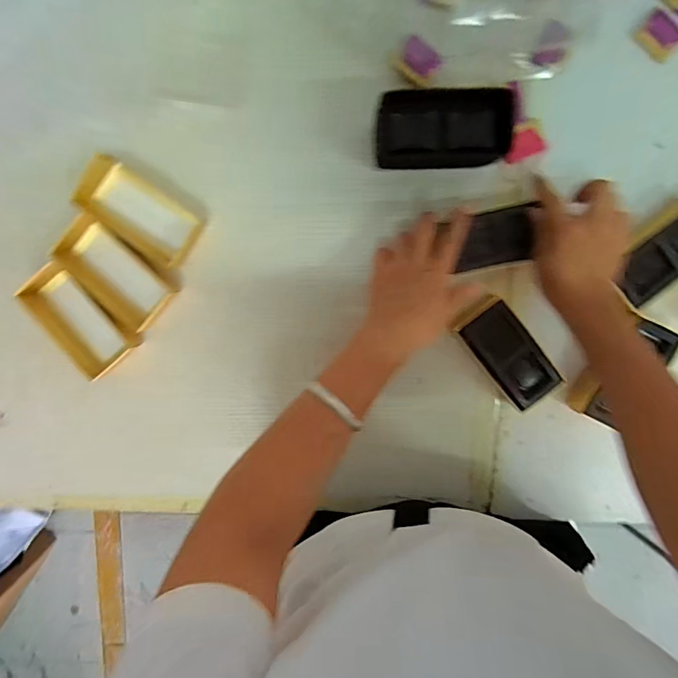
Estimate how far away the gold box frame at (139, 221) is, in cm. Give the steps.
Endpoints: (86, 168), (194, 247)
Physical size: about 13.5 cm
Apparent size = sqrt((194 - 86)^2 + (247 - 168)^2) = 134 px
Focal length: about 430 px
Distance = focal length * physical size / apparent size = 430 * 13.5 / 134 = 43.3 cm
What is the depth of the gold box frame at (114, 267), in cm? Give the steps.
Endpoints: (64, 233), (160, 313)
Physical size: about 12.8 cm
Apparent size = sqrt((160 - 64)^2 + (313 - 233)^2) = 125 px
Distance = focal length * physical size / apparent size = 430 * 12.8 / 125 = 44.0 cm
